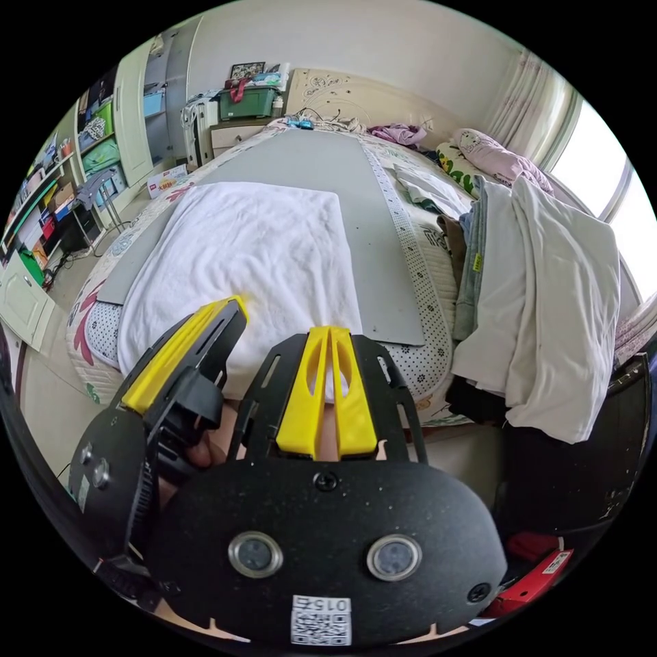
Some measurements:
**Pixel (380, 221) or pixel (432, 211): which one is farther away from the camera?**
Pixel (432, 211) is the farther one.

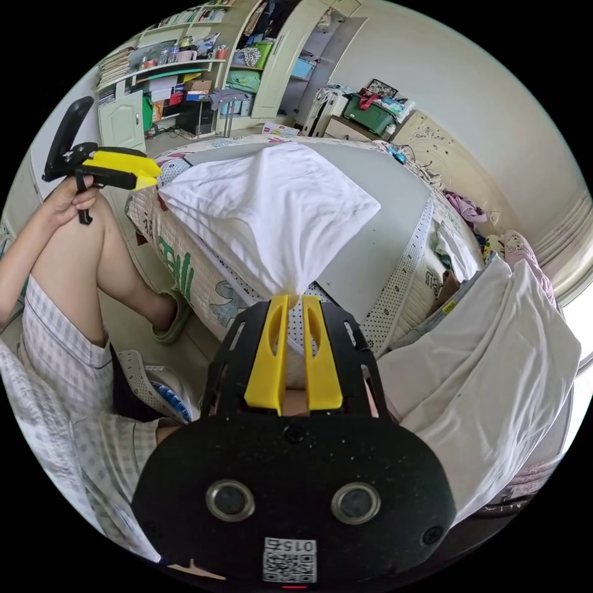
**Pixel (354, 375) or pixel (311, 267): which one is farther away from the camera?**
Pixel (311, 267) is the farther one.

